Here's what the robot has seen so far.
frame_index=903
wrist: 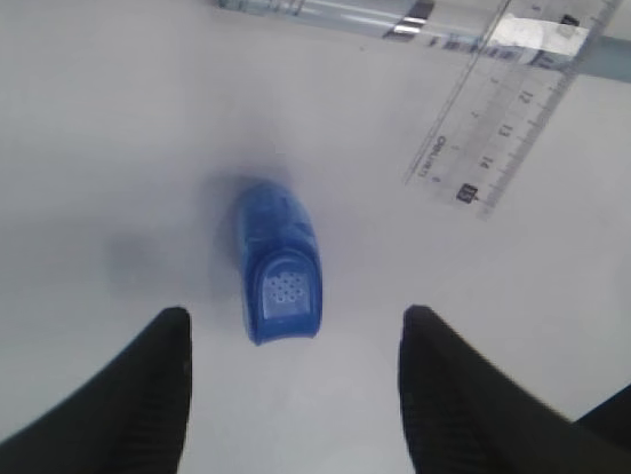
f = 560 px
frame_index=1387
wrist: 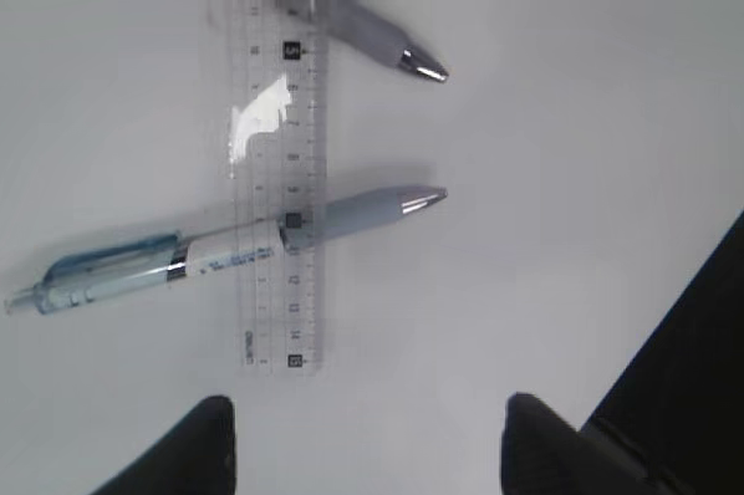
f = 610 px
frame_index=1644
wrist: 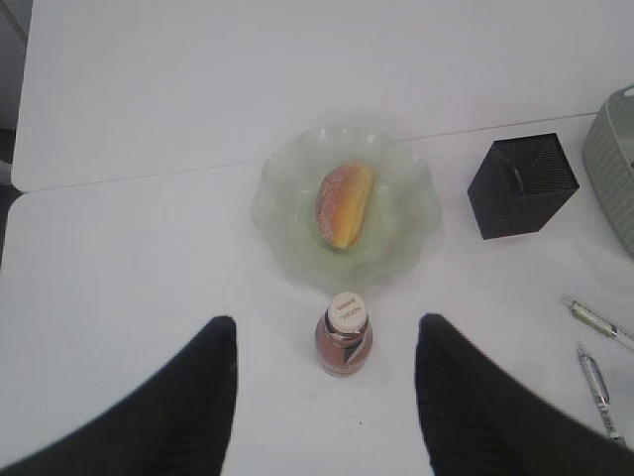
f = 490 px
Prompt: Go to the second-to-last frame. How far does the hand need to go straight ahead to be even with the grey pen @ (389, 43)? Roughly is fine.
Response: Approximately 0.09 meters.

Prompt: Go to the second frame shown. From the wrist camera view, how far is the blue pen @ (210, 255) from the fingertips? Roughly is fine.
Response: Roughly 0.10 meters.

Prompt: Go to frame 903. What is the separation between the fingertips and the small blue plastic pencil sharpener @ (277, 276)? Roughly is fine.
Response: Approximately 0.02 meters.

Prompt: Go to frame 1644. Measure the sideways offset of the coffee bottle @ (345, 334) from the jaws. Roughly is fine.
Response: That's 0.02 meters right.

